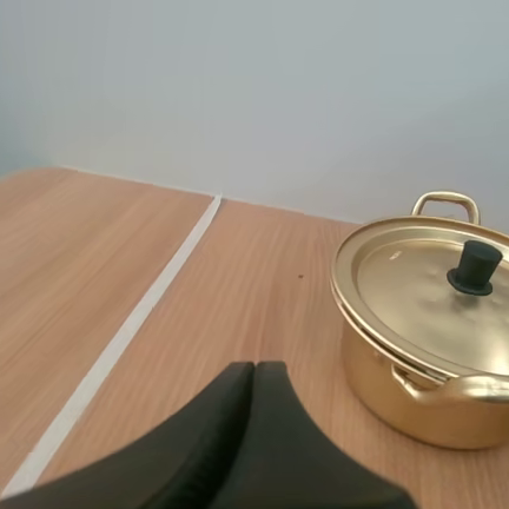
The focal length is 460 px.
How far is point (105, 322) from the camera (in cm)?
31.6
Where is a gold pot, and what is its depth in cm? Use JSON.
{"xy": [473, 335], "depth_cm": 24.3}
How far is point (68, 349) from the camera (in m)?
0.290
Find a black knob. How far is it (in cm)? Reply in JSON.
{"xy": [481, 258], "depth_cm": 25.5}
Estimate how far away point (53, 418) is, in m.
0.247
